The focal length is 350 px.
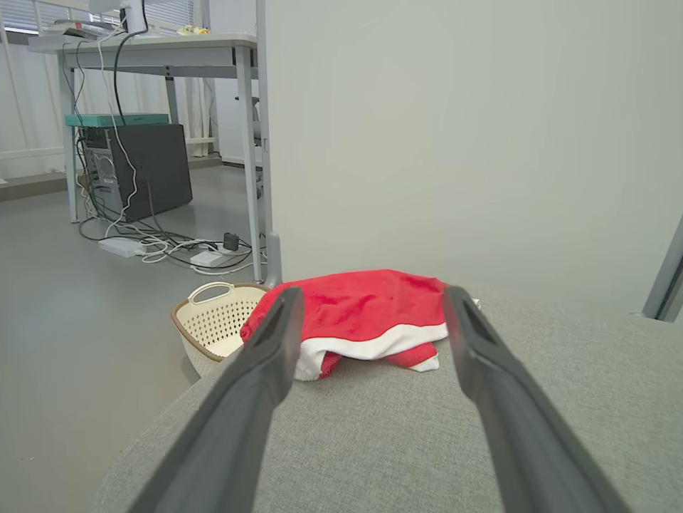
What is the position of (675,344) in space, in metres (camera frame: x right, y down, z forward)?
(0.398, 0.104, 0.362)

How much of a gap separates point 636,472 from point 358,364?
233 mm

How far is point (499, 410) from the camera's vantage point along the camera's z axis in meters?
0.064

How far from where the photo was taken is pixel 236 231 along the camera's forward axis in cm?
190.0

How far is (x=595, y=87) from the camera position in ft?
2.037

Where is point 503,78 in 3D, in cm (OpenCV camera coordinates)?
(33.1, -36.7, 69.4)

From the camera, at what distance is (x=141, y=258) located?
1553 mm

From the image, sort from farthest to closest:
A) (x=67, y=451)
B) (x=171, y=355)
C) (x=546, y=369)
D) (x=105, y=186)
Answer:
1. (x=105, y=186)
2. (x=171, y=355)
3. (x=67, y=451)
4. (x=546, y=369)

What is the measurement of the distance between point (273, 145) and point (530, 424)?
1029mm

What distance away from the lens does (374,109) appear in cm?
84.1

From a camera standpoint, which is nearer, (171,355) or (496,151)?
(496,151)

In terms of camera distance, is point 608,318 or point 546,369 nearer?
point 546,369

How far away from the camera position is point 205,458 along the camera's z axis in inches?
2.25

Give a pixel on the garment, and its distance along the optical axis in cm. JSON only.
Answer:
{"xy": [359, 306], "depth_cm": 37.0}

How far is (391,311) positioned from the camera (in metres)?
0.357

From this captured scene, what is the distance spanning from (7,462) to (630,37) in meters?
1.401

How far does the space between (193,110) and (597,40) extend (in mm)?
3441

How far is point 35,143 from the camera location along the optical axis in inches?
96.97
